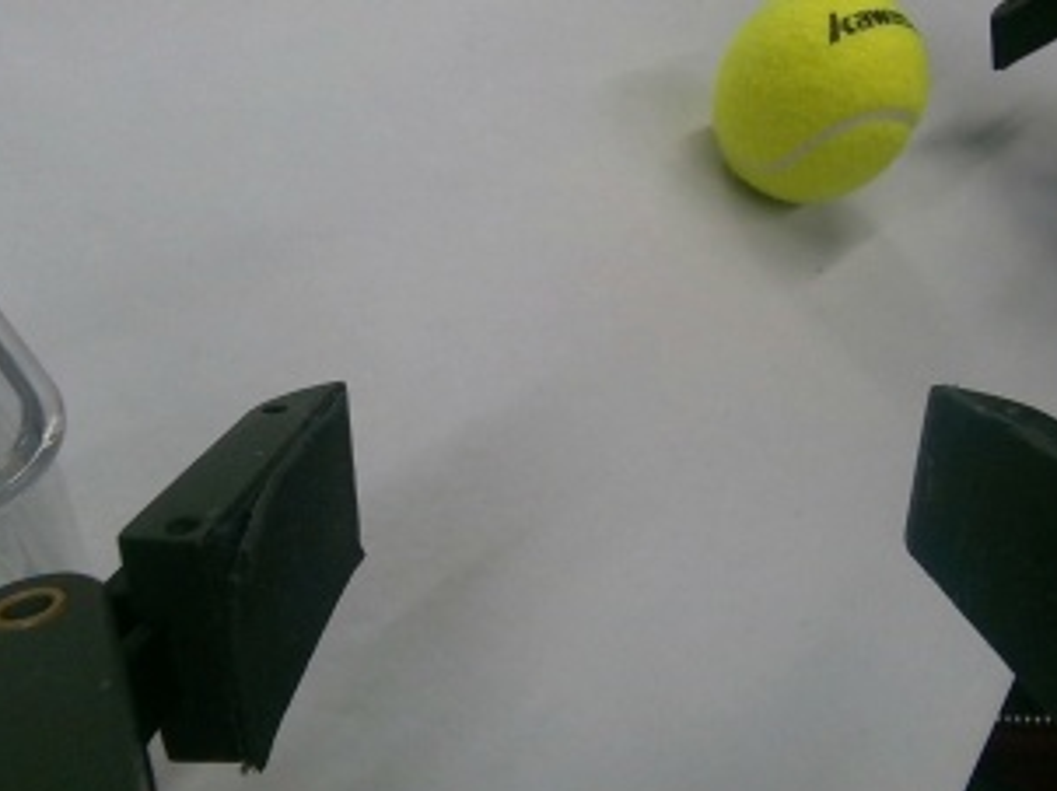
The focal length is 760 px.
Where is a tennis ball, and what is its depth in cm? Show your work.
Position in the image: (820, 78)
Opposite edges: (715, 101), (925, 101)
Span in the image = 925 - 715 = 210 px
Real span ≈ 6.2 cm
Depth = focal length × real span / span in the image = 760 × 6.2 / 210 = 22.4 cm
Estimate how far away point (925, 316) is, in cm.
26.8
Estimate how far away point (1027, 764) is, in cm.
18.9
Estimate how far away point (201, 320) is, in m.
0.17
